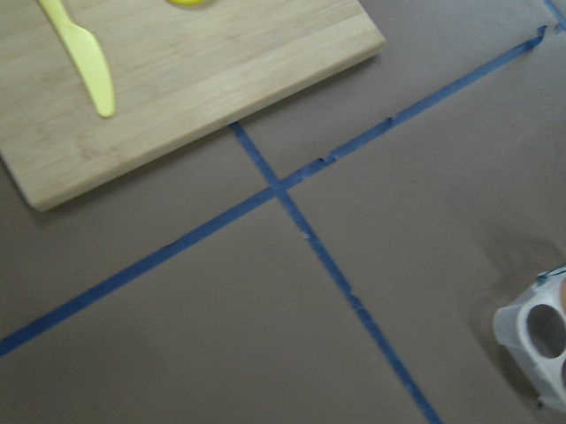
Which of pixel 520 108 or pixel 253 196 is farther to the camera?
pixel 520 108

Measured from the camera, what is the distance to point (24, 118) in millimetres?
299

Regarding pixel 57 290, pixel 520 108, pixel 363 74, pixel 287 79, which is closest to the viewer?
pixel 57 290

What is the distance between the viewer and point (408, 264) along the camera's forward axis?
0.342 meters

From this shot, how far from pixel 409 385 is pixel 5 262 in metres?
0.310

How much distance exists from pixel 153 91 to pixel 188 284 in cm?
15.2

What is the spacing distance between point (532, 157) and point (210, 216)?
311 millimetres

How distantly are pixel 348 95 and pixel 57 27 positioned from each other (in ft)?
0.798

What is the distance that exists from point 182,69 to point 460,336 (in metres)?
0.312

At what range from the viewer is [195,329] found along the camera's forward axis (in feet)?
0.981

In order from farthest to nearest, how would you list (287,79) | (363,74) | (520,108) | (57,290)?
(520,108) → (363,74) → (287,79) → (57,290)

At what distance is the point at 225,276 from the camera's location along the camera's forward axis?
12.29 inches

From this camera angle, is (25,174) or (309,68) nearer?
(25,174)

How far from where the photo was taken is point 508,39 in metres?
0.425

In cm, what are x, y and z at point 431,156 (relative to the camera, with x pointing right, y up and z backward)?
(13.4, 5.2, -37.2)

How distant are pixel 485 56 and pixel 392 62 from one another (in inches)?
4.10

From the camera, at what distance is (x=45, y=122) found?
301 millimetres

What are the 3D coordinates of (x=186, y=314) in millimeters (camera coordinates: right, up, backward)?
(-71, -73, -300)

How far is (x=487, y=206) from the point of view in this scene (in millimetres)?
371

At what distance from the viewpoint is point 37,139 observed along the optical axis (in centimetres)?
29.7

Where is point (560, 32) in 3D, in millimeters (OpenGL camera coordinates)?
(300, 198, -442)

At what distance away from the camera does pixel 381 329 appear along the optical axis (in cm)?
32.5
